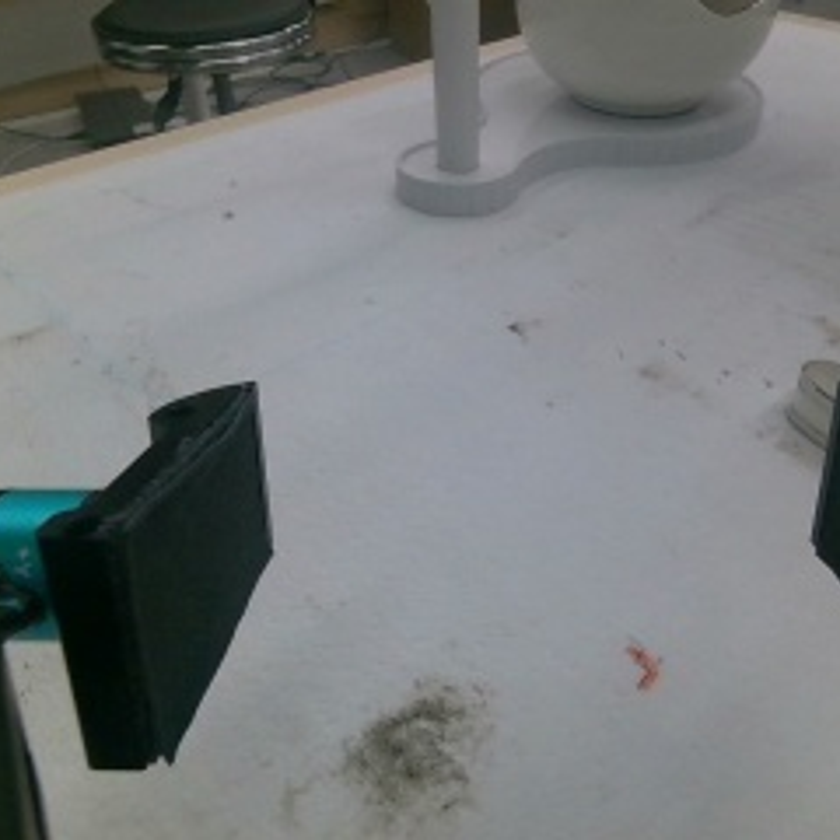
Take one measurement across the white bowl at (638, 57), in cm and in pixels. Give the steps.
Real size ≈ 10.8 cm
Edges: (533, 57), (750, 57)
Apparent size = 750 - 533 = 217 px
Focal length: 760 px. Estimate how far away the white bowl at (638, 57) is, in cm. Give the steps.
Distance from the camera = focal length * real size / apparent size = 760 * 10.8 / 217 = 37.8 cm
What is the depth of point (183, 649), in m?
0.08
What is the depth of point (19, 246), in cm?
32.1
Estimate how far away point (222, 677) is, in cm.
17.1
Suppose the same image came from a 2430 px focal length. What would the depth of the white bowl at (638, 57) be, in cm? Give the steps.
Distance from the camera = focal length * real size / apparent size = 2430 * 10.8 / 217 = 120.9 cm
